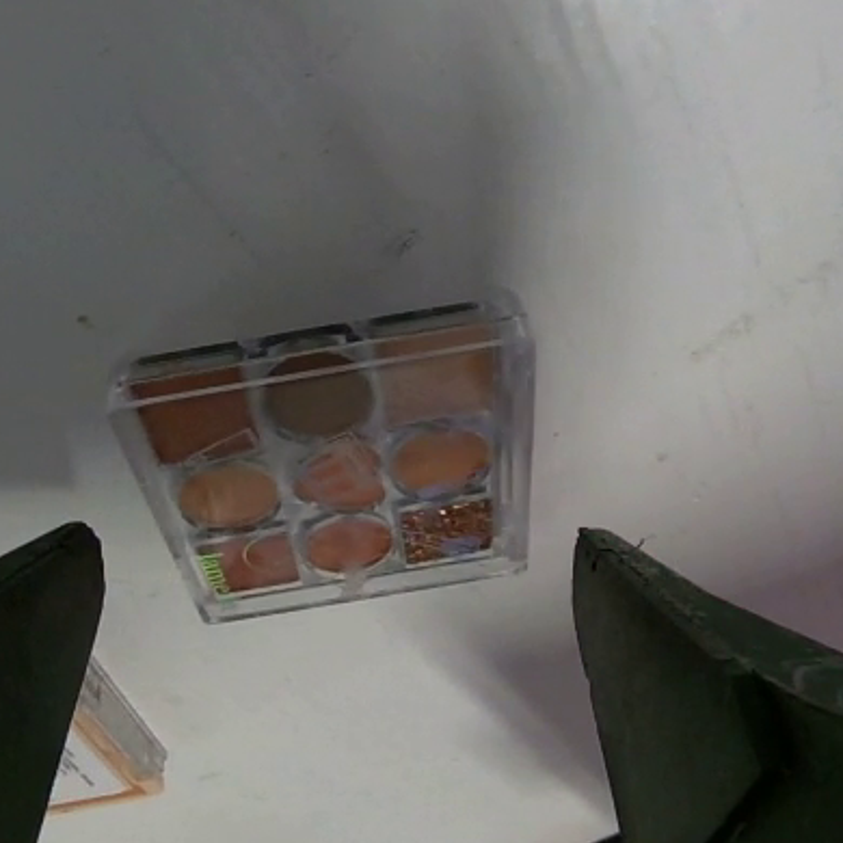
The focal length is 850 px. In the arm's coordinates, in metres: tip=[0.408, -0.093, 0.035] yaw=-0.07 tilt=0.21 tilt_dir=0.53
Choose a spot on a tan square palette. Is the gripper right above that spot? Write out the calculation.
Tan square palette: at (329, 463)
Going straight down, the gripper lands at: (320, 469)
Gap right in the picture ≈ 0.001 m
Gap up in the picture ≈ 0.001 m
Picture right, in the arm's axes = (cos(yaw), sin(yaw)) = (cos(-0.07), sin(-0.07)) = (0.998, -0.070)
Picture up, in the arm's axes = (-sin(yaw), cos(yaw)) = (0.070, 0.998)
Move = gap right × picture right + gap up × picture up = 0.001 × (0.998, -0.070) + 0.001 × (0.070, 0.998) = (0.001, 0.001) m
New position = tip + move = (0.408, -0.093) + (0.001, 0.001) = (0.409, -0.092) m
Distance to move = √(0.001² + 0.001²) = 0.001 m
Lined up (within 0.02 m)? 0.001 < 0.02, so yes
